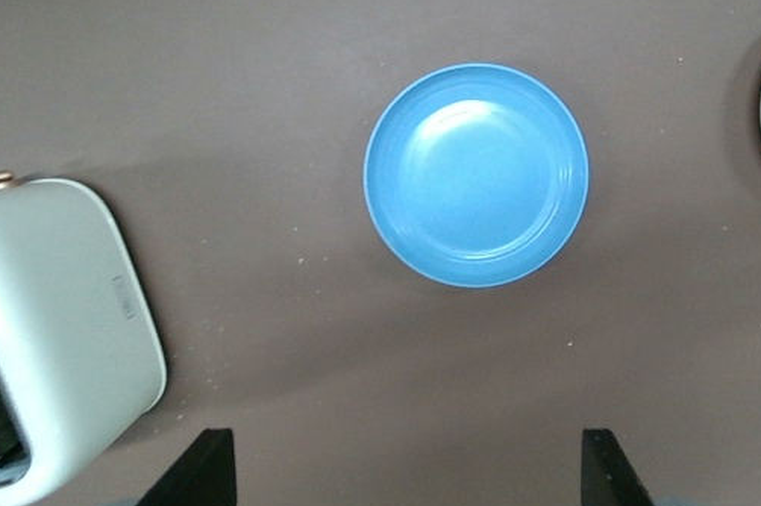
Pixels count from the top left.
> From the camera's view, to sweep the white toaster away from the gripper, do you sweep to the left?
A: no
B: yes
B
> If the robot turned its wrist camera as little as possible so that the white toaster ended up dead centre, would it turn right or left?
A: left
B: right
A
